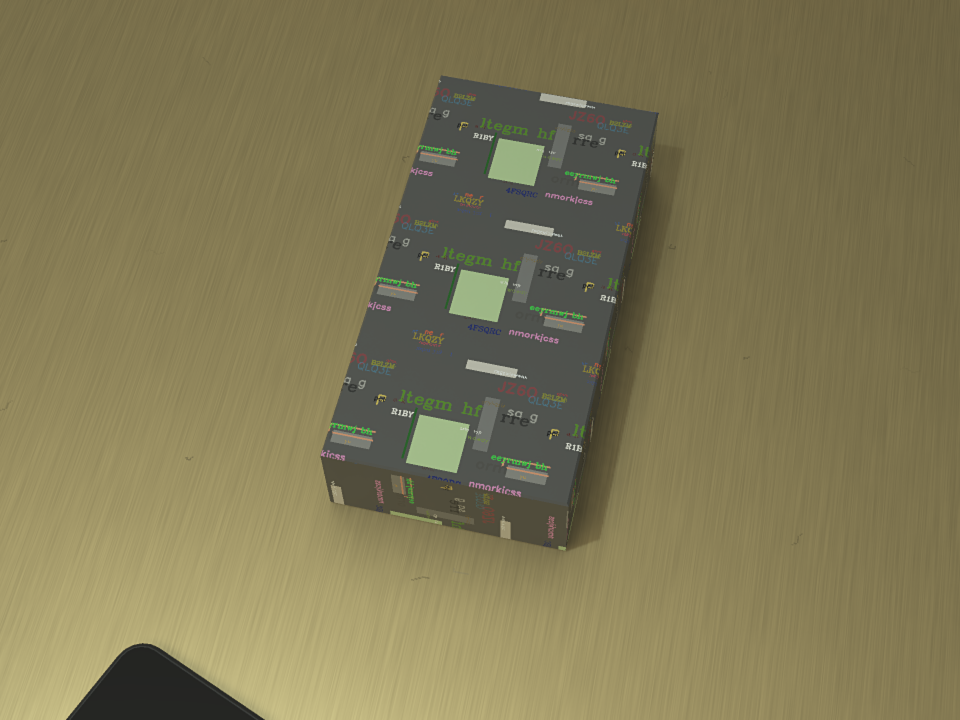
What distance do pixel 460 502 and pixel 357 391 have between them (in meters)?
0.05

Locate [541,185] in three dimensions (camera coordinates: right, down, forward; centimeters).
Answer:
(2.4, -6.7, 63.2)

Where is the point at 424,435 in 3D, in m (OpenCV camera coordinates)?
(-0.019, 0.026, 0.578)

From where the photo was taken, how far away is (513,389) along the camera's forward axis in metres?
0.59

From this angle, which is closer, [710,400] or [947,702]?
[947,702]

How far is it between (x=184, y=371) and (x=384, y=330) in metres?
0.09

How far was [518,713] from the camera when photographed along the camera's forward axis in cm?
56.7

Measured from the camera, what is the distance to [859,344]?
639 mm

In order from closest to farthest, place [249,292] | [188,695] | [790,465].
[188,695], [790,465], [249,292]

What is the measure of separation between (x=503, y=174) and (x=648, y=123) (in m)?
0.06

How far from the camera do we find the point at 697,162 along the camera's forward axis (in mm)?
684

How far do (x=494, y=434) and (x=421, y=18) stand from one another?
23.3 cm

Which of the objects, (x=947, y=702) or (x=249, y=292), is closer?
(x=947, y=702)

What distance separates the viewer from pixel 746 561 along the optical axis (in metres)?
0.59

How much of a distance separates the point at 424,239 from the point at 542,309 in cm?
5.4

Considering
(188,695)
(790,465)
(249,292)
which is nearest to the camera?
(188,695)

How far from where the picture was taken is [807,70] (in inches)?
27.88

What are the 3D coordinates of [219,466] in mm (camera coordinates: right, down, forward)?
(-97, 40, 617)

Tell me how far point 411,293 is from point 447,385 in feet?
0.14

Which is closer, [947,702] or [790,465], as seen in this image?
[947,702]

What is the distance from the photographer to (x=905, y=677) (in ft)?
1.87

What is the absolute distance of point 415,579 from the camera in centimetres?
59.3

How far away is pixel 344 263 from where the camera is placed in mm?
662
